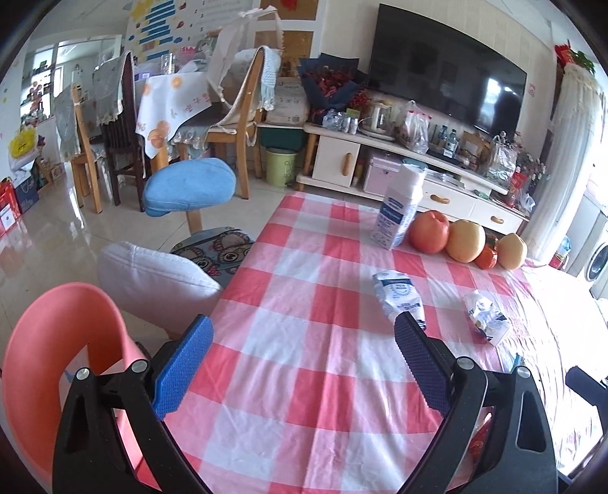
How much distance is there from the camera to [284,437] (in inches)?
5.75

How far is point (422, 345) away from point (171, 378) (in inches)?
3.87

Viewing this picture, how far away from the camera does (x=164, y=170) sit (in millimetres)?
491

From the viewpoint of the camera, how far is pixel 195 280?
26.3cm

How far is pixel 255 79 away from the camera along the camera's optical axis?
0.926 m

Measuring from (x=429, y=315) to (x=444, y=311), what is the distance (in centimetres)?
3.0

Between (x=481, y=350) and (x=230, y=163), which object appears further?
(x=230, y=163)

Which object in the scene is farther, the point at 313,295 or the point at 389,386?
the point at 313,295

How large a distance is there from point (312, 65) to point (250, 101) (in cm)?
51.6

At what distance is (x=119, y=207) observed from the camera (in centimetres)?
117.3

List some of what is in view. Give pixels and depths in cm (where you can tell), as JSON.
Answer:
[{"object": "white cushion", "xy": [151, 282], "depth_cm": 26.1}, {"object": "crushed carton", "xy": [396, 296], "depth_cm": 26.1}, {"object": "pink bin", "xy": [57, 361]}]

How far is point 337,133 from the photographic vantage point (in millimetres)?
1217

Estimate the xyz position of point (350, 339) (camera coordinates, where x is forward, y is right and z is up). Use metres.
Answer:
(0.234, 0.048, -0.093)

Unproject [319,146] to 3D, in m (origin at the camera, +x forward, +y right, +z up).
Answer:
(1.303, 0.084, 0.630)

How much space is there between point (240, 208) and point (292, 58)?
111.4cm

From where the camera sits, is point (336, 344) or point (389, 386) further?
point (336, 344)

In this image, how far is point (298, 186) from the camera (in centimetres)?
149.7

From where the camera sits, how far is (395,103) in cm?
125.8
